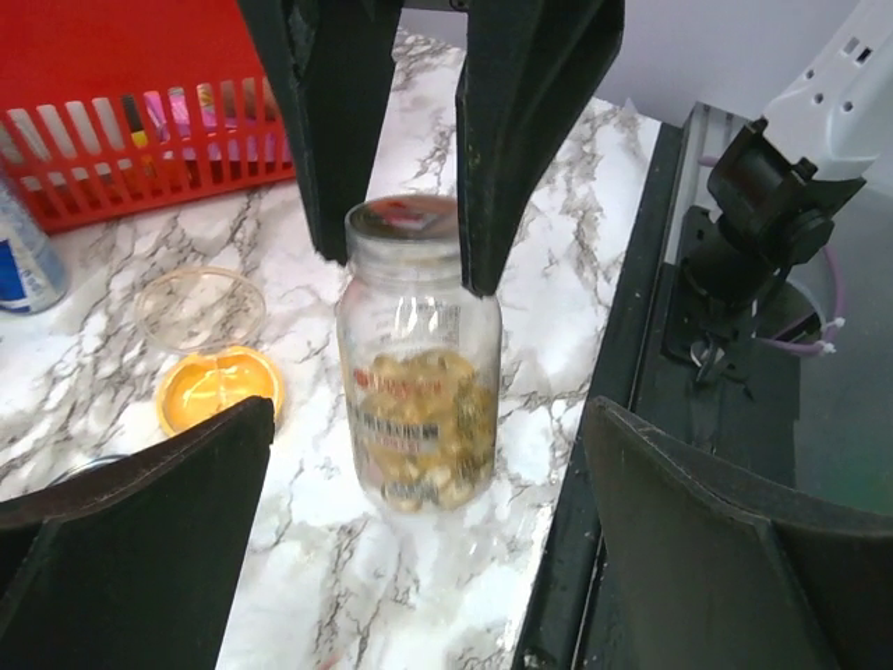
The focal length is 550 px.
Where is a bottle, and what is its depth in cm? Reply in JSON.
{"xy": [420, 342], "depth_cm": 14.3}
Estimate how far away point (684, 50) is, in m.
0.628
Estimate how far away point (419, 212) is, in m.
0.148
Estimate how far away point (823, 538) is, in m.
0.055
